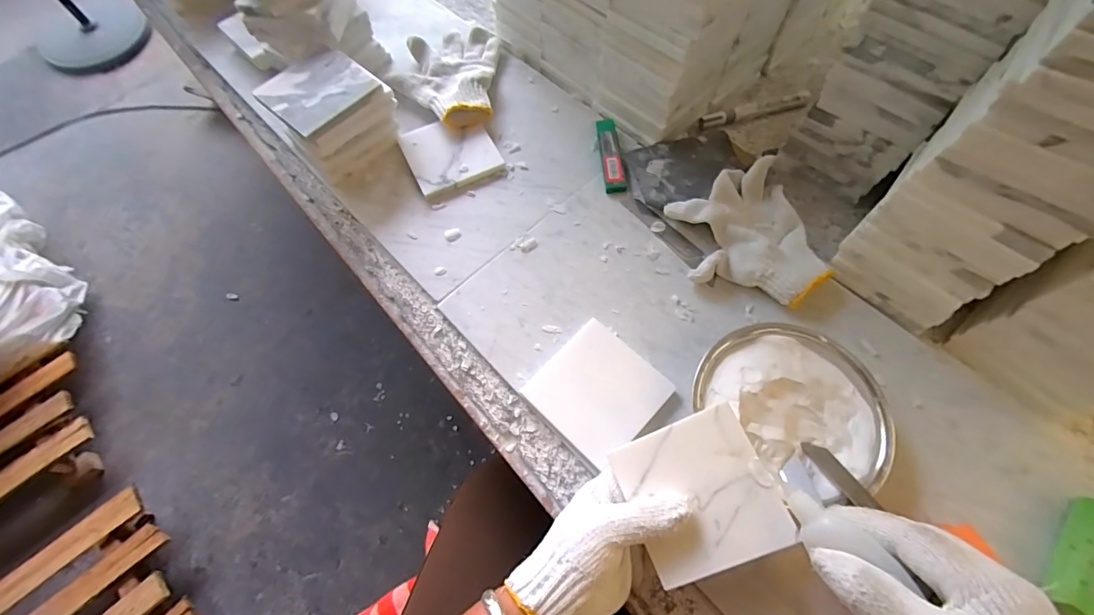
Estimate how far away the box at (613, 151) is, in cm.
53.5
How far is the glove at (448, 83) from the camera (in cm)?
59.1
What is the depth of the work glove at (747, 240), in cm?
45.8
